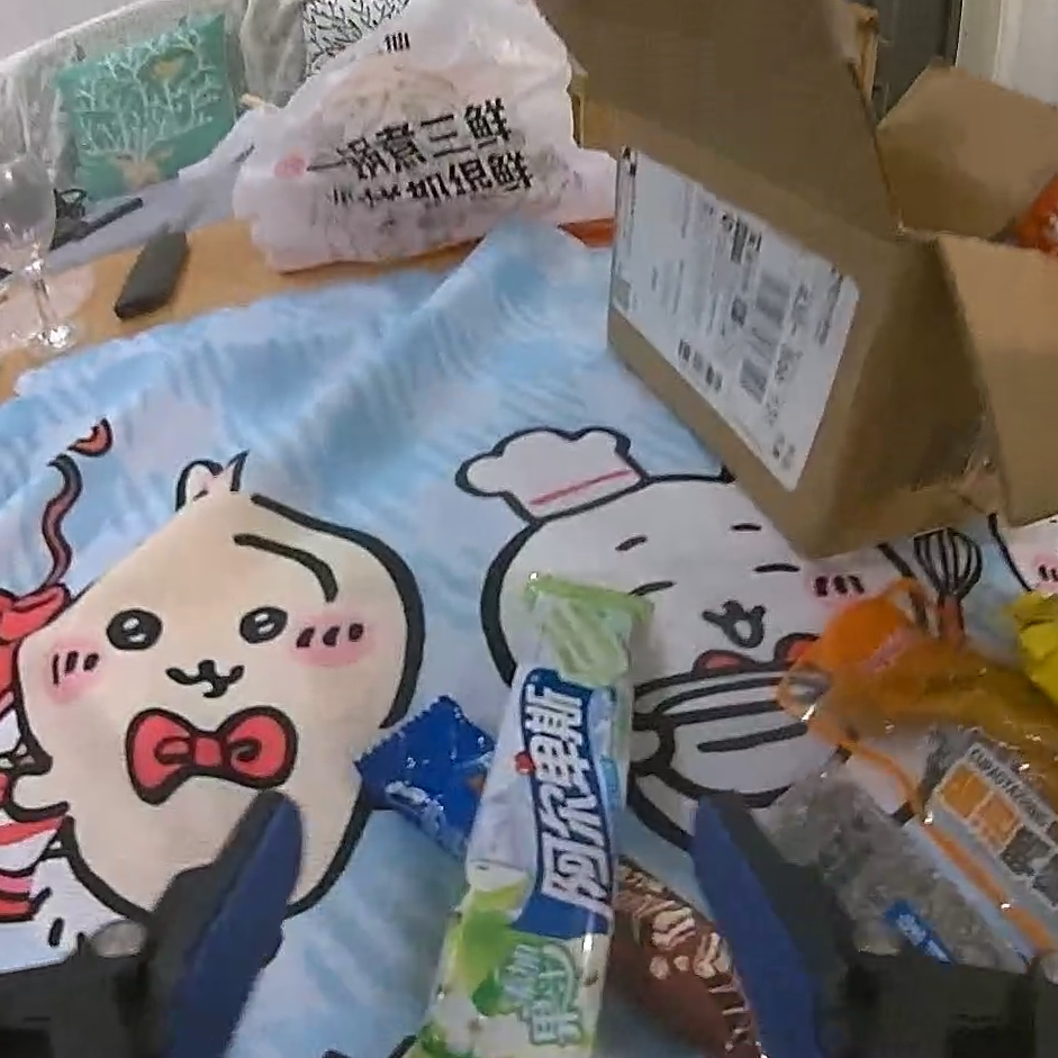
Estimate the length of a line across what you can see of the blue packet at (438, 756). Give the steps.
Actual size: about 2.9 cm
Opposite edges: (406, 817), (463, 712)
Apparent size = sqrt((463 - 406)^2 + (817 - 712)^2) = 119 px
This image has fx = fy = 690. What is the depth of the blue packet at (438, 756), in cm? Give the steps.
Distance from the camera = focal length * actual size / apparent size = 690 * 2.9 / 119 = 16.8 cm
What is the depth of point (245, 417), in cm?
27.0
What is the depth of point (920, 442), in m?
0.175
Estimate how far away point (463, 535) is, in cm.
22.1
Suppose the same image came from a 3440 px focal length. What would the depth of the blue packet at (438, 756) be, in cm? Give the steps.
Distance from the camera = focal length * actual size / apparent size = 3440 * 2.9 / 119 = 83.8 cm
